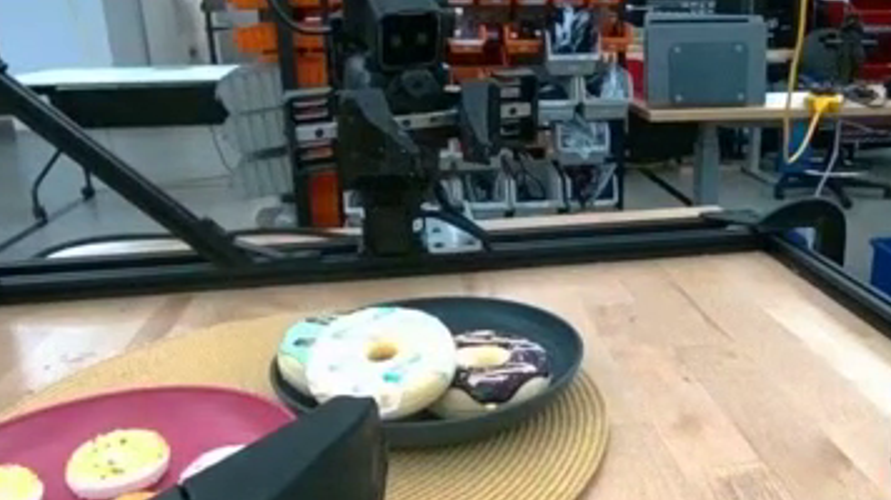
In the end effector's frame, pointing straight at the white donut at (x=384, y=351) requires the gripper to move down.
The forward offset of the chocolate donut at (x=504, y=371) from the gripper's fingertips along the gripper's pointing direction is 33.0 centimetres.
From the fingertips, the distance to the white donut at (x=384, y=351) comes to 37.7 centimetres.
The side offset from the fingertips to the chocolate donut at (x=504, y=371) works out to 4.5 centimetres to the left.
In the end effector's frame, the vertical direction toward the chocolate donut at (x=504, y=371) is down.
